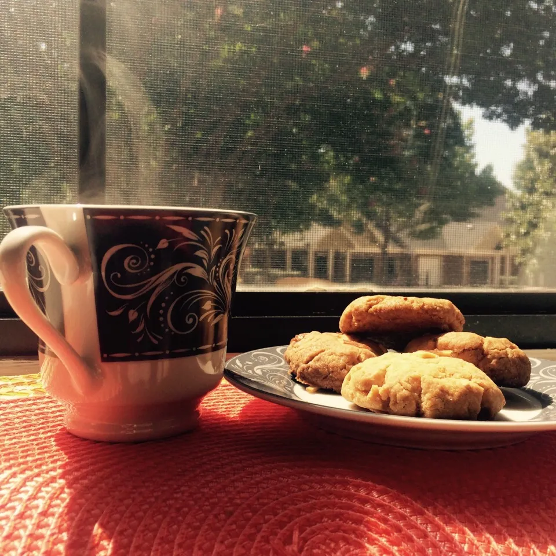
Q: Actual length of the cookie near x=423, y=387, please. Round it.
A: 6 centimetres
